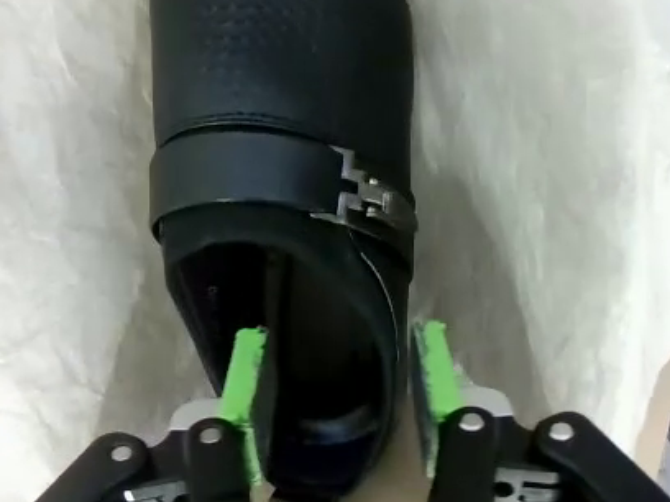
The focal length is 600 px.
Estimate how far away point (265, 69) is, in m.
0.171
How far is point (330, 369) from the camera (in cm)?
18.4
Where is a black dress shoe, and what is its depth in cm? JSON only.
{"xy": [283, 197], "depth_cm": 16.3}
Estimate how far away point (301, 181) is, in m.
0.166
